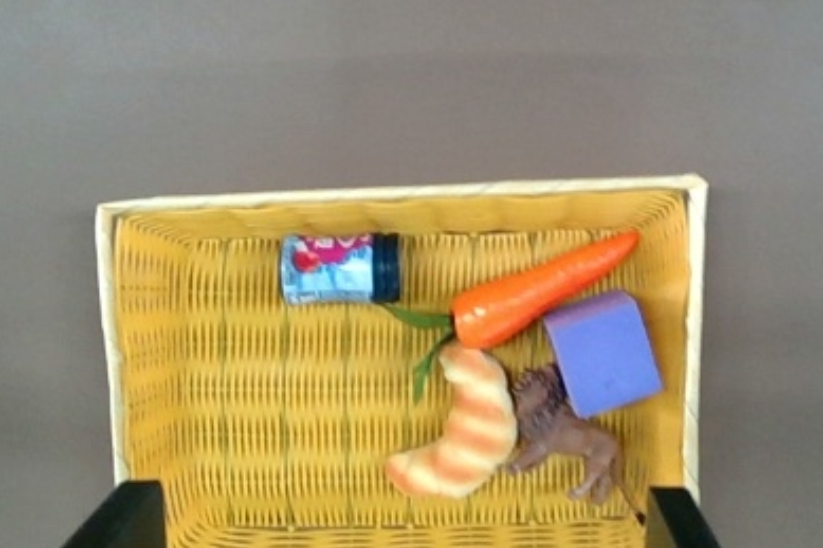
After applying np.flipud to the image, which would appear lower, the croissant or the carrot?
the carrot

If you cropped rows off the top of the photo one at a time, which of the carrot or the croissant would disappear first?
the carrot

If the wrist camera rolled 180 degrees about its lens axis, on which side of the purple block at (604, 352) would the croissant appear, left or right?
right

Suppose the robot wants the carrot to leave its view as fast as possible. Should it rotate the camera left or right?
left

To swap the croissant and the purple block at (604, 352), which way should someone at the camera slide the purple block at (604, 352), left or right?
left

The carrot should sit in the middle of the final image. Trimming is not allowed, only adding canvas: which side, left or right?
right

